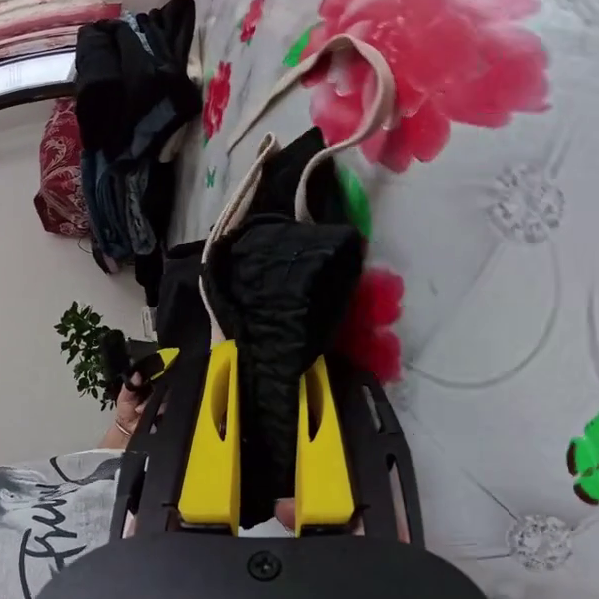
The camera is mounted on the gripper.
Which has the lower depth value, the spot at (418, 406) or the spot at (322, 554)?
That's the spot at (322, 554).

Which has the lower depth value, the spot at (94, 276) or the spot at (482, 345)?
That's the spot at (482, 345).

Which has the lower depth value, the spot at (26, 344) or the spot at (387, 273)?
That's the spot at (387, 273).

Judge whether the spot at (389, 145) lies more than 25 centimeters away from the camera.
no

